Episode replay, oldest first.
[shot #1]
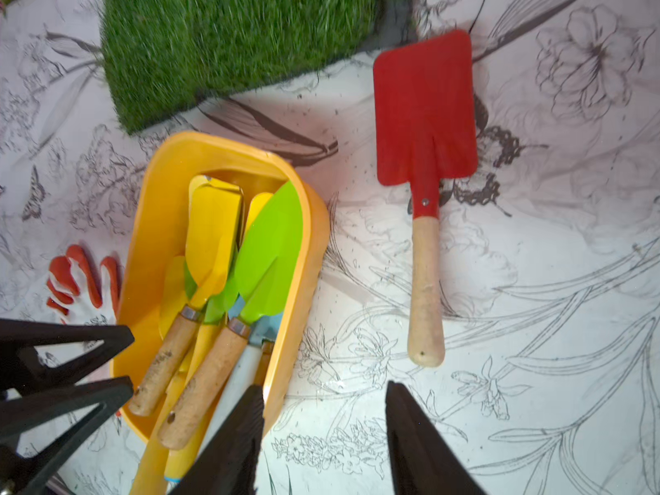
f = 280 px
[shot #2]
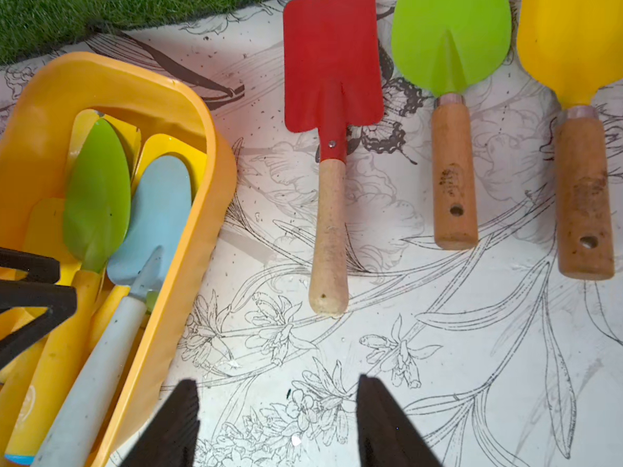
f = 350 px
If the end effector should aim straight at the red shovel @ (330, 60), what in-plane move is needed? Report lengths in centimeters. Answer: Approximately 3.4cm to the right and 5.9cm up.
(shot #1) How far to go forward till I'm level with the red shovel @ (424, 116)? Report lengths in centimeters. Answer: I'd say 15.1cm.
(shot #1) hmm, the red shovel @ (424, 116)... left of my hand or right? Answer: Right, I think.
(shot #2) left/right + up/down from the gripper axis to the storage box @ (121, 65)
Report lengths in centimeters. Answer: Approximately 10.2cm to the left and 5.8cm up.
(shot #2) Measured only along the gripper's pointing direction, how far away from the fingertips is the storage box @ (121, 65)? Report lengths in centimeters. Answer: Roughly 17.4cm.
